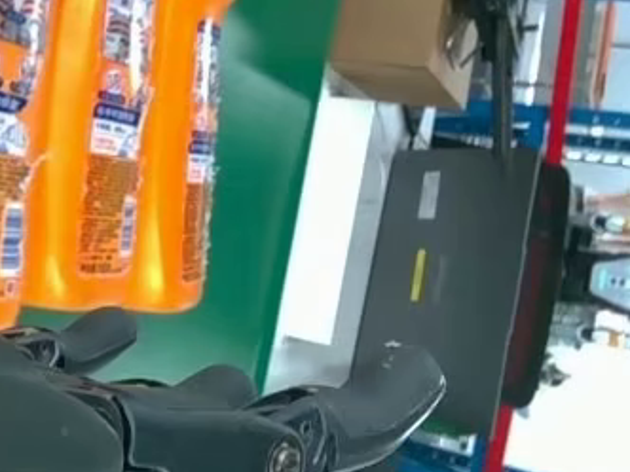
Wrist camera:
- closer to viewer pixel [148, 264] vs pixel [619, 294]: Pixel [148, 264]
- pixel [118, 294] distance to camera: 42.7 cm
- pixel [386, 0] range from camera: 83.2 cm
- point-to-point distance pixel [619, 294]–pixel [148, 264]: 360.9 cm
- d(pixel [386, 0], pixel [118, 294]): 51.9 cm
